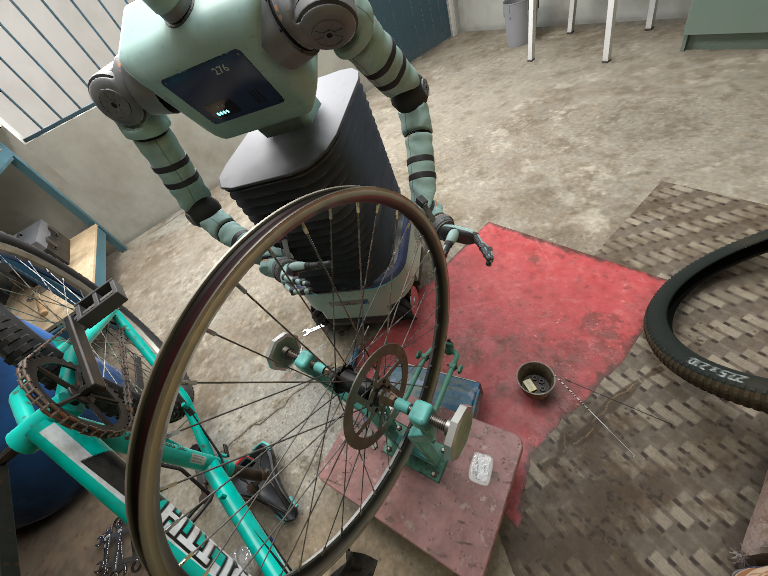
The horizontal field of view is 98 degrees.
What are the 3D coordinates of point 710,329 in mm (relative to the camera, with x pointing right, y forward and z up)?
(836, 850, -106)

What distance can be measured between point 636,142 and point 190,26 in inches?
63.89

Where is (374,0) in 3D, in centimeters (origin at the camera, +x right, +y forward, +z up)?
(-7.5, 262.8, 227.7)

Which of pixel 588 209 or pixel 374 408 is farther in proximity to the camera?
pixel 588 209

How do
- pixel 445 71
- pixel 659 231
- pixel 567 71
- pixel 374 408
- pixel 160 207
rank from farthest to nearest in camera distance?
pixel 445 71 → pixel 160 207 → pixel 567 71 → pixel 659 231 → pixel 374 408

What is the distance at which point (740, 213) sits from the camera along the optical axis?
3.380ft

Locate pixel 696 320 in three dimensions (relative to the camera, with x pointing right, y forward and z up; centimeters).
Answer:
(82.3, 87.4, -8.6)

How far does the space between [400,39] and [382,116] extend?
1.012 metres

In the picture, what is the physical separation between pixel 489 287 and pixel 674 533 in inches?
28.58

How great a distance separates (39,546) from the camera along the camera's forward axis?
1.029 m

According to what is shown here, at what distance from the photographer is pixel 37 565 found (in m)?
0.990

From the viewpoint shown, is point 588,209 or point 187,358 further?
point 588,209

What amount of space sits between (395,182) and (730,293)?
1013 millimetres

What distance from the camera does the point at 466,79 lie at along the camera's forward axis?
2.391m

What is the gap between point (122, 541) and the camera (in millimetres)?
953

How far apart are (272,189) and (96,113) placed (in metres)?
2.161

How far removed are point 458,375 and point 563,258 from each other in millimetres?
552

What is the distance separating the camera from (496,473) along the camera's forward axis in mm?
705

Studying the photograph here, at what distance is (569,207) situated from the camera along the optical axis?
1276mm

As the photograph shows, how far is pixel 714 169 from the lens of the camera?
1171 millimetres

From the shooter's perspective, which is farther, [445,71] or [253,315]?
[445,71]

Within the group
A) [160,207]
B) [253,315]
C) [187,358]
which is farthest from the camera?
[160,207]

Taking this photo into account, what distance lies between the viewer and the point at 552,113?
1.740 m
